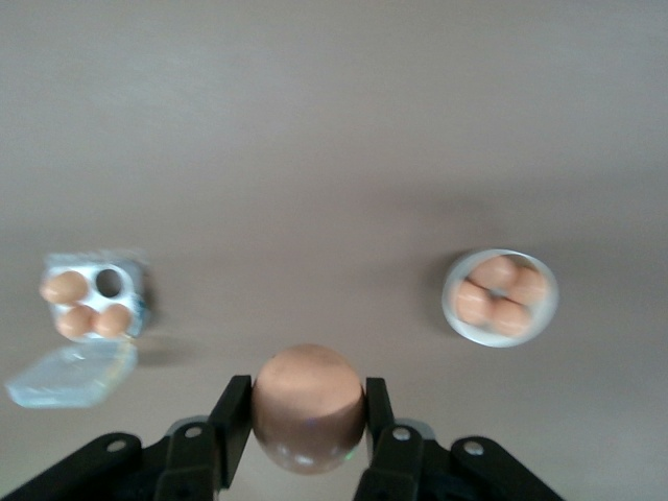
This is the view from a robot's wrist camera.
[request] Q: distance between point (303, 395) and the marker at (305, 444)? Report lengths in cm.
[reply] Marker not visible
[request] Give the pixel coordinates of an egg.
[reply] (308, 405)
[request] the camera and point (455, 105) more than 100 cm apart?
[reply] No
